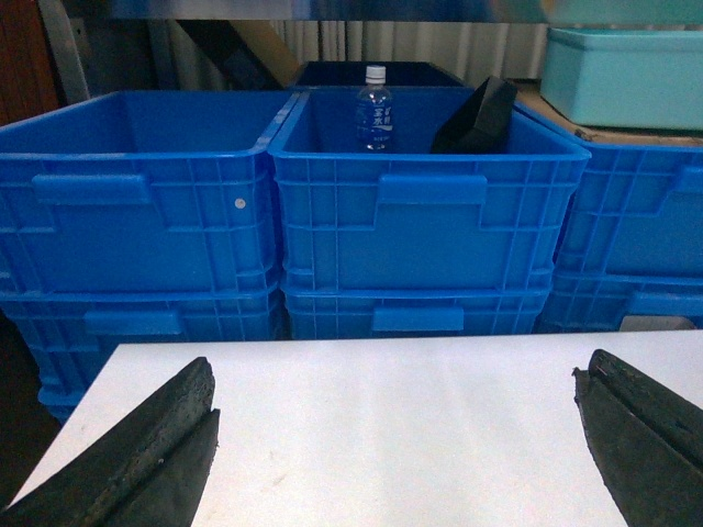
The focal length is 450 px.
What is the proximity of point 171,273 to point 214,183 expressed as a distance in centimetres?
11.9

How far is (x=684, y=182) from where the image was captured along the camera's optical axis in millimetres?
468

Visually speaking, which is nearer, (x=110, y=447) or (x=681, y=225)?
(x=110, y=447)

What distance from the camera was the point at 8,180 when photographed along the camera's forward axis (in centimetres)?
41.5

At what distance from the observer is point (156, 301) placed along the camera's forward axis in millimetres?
483

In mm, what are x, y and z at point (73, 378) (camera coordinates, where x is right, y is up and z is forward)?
(-363, -130, 552)

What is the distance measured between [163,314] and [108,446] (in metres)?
0.458

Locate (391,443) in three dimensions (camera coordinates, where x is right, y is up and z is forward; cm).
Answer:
(2.5, -14.8, 38.9)

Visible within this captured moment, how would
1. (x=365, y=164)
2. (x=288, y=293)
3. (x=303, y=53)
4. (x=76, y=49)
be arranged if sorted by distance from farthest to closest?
(x=303, y=53)
(x=76, y=49)
(x=288, y=293)
(x=365, y=164)

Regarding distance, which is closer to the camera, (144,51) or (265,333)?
(265,333)

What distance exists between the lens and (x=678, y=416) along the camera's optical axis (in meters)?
0.077

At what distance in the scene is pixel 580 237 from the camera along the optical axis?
1.713 feet

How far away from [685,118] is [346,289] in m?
0.449

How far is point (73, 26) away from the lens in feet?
2.367

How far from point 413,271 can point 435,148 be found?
350 mm

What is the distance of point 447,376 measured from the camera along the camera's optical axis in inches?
18.16

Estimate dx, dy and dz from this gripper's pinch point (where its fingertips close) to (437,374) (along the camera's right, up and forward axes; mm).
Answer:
(70, -82, 362)

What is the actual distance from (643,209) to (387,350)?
33.0cm

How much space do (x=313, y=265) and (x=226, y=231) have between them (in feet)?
0.315

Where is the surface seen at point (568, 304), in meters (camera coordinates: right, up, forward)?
(0.262, -0.038, 0.564)

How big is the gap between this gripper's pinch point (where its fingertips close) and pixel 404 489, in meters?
0.292

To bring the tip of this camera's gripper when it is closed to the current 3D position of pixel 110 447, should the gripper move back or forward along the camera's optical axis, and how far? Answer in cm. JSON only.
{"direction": "back", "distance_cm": 2.9}

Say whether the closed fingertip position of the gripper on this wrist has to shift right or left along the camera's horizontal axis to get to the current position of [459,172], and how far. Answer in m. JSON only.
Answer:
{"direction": "right", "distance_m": 0.085}

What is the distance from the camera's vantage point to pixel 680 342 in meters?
0.510

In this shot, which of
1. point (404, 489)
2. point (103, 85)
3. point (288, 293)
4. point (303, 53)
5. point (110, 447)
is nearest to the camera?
point (110, 447)

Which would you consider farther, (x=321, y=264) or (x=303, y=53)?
(x=303, y=53)

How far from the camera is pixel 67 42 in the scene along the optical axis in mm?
717
